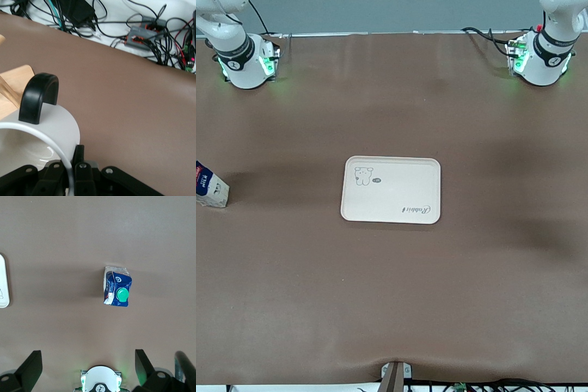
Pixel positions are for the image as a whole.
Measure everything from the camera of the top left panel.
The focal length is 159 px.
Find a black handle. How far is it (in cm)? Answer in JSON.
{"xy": [38, 98], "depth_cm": 11.7}
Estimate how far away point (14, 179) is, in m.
0.10
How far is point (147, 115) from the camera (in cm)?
50.9
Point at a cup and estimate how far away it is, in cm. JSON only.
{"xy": [48, 126], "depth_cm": 12.9}
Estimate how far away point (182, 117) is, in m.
0.53
